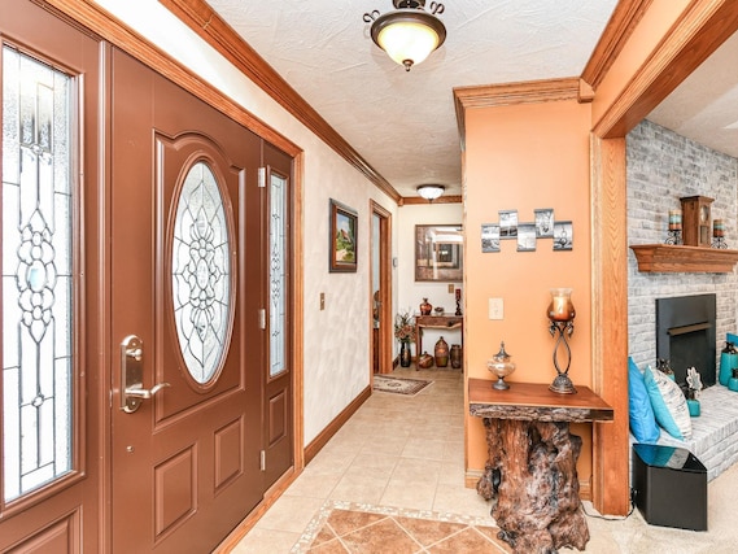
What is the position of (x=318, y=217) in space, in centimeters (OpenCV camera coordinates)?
(-39, -46, 327)

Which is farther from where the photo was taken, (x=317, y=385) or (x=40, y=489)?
(x=317, y=385)

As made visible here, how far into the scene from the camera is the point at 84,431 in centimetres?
136

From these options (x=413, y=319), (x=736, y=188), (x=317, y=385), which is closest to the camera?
(x=317, y=385)

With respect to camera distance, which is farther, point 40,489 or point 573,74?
point 573,74

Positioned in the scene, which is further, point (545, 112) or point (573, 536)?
point (545, 112)

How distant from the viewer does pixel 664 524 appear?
2.19 m

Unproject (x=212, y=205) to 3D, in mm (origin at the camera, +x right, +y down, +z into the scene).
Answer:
(-737, -336, 2009)

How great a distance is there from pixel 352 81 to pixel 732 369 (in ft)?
12.9

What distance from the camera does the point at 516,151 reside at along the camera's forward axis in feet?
8.60

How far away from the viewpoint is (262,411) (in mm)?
2461

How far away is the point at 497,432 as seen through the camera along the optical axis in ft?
7.85

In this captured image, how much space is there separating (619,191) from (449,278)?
12.7 ft

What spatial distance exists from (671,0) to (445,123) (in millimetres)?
1803

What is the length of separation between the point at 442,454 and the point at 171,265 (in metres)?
2.40

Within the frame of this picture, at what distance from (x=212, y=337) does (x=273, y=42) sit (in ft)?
4.85

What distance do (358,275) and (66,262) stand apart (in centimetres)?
310

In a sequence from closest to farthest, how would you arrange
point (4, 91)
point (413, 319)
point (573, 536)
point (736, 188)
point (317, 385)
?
point (4, 91) < point (573, 536) < point (317, 385) < point (736, 188) < point (413, 319)

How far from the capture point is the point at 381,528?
225 cm

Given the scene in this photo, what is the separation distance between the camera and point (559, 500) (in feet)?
7.03

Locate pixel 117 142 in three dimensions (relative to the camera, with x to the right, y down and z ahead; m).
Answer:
(-0.86, -0.46, 1.47)

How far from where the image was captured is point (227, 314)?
2129mm

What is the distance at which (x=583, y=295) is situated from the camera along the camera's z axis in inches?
99.4
